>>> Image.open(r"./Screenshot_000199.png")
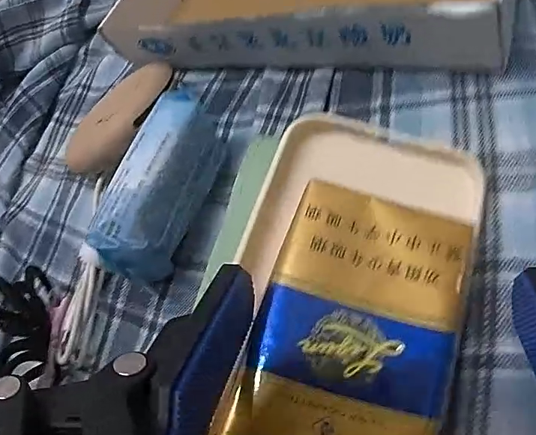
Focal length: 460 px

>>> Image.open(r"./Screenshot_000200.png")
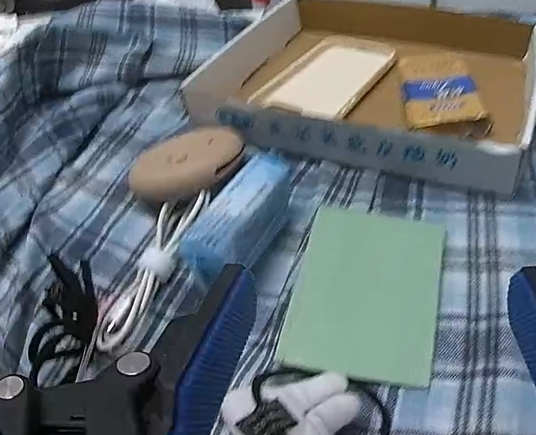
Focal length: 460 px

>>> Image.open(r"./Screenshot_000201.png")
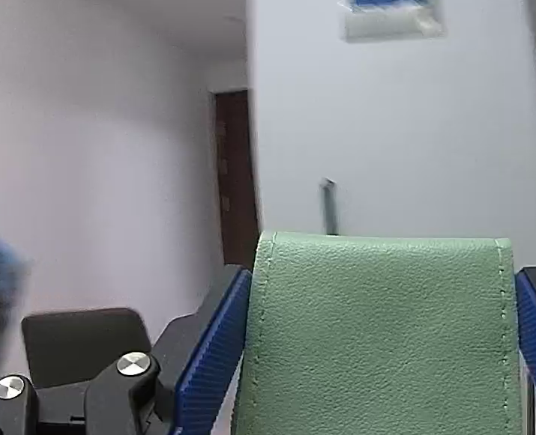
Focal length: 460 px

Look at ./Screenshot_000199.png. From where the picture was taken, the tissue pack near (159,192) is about 7 inches away.
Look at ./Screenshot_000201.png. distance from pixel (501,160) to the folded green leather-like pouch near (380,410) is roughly 54 inches
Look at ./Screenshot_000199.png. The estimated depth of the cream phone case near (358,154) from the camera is 6 inches.
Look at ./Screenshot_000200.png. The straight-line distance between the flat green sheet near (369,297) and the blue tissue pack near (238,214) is 3 inches.
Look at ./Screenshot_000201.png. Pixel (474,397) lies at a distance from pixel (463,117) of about 54 inches.
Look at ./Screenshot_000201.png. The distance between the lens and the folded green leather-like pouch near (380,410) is 4 inches.
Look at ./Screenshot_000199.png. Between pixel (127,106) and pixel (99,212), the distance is 3 inches.
